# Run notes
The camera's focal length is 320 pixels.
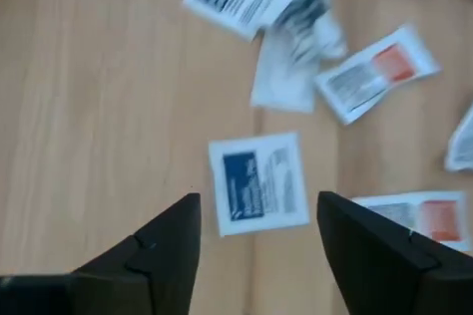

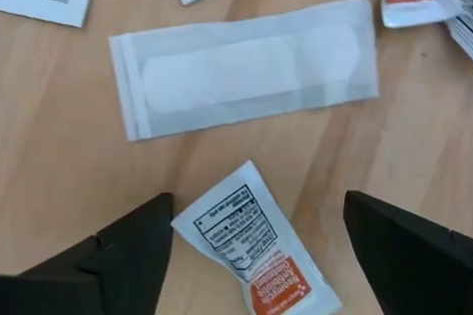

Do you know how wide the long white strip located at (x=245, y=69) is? about 3.2 centimeters
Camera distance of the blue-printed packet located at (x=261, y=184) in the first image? about 17.7 centimeters
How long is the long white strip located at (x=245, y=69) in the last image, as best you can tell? about 8.8 centimeters
